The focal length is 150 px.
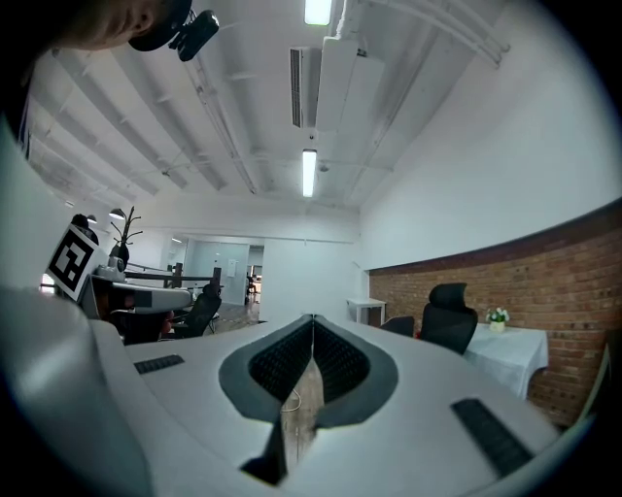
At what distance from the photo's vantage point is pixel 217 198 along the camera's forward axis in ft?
12.057

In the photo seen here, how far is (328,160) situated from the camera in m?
2.092

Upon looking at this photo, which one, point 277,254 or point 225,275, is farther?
point 225,275

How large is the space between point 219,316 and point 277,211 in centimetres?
306.0

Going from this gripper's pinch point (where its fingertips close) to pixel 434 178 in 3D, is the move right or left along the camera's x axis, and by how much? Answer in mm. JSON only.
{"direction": "right", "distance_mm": 1399}

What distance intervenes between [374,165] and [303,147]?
1267 mm

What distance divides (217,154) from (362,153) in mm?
2883

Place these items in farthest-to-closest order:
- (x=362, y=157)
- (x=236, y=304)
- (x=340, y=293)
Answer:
(x=236, y=304)
(x=340, y=293)
(x=362, y=157)

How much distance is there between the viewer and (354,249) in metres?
3.545

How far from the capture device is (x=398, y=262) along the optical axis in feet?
6.716

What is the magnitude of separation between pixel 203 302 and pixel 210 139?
2819 millimetres

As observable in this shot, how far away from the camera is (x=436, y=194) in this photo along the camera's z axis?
1322mm

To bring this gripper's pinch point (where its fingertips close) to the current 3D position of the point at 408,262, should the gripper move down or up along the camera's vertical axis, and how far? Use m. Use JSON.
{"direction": "down", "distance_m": 0.180}

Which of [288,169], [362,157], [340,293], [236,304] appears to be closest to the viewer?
[362,157]

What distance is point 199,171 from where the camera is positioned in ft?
8.663

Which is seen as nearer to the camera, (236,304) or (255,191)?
(255,191)

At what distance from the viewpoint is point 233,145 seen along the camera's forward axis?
214.0 centimetres

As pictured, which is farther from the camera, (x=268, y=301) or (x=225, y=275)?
(x=225, y=275)

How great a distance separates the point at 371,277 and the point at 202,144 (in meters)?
4.554

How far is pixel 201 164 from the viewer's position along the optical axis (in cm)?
257.5

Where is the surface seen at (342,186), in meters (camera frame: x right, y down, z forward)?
(0.650, -1.335, 3.160)

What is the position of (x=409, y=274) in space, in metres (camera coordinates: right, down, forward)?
(1.417, 0.421, 1.935)

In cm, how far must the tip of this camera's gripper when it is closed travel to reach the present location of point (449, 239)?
175.3

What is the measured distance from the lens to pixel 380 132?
167.4 centimetres

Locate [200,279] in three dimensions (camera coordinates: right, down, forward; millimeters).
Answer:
(-2600, 766, 2856)

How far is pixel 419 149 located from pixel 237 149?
290.9 cm

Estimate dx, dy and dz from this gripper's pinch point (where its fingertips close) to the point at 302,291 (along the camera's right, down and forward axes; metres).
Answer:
(-0.245, 0.996, 3.157)
